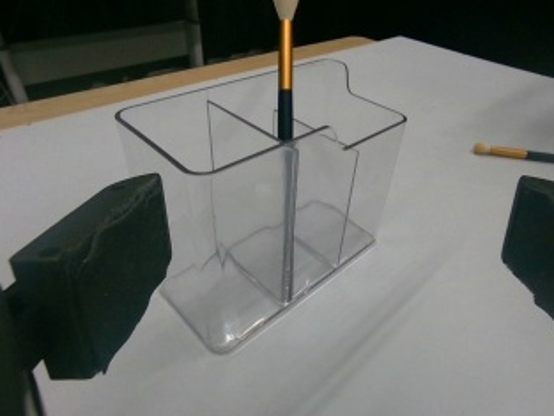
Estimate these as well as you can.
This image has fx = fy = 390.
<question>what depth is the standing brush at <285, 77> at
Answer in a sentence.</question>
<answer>From the viewpoint of this photo, the standing brush at <285, 77> is 196 mm away.</answer>
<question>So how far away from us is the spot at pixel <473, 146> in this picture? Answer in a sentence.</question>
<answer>The depth of the spot at pixel <473, 146> is 360 mm.</answer>
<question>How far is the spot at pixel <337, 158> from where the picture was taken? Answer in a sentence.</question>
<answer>The spot at pixel <337, 158> has a depth from the camera of 166 mm.</answer>
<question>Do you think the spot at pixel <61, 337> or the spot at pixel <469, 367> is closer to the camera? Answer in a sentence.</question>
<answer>Of the spot at pixel <61, 337> and the spot at pixel <469, 367>, the one in front from the camera's view is the spot at pixel <61, 337>.</answer>
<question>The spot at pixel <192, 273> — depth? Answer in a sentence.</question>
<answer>The range from the camera to the spot at pixel <192, 273> is 155 mm.</answer>
